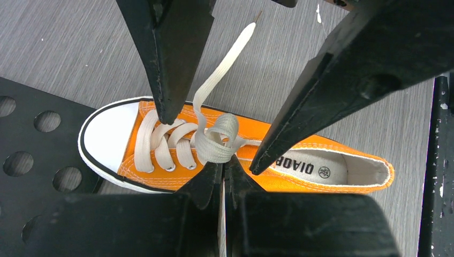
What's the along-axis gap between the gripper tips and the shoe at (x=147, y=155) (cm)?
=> 1.4 centimeters
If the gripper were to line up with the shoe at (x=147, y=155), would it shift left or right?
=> left
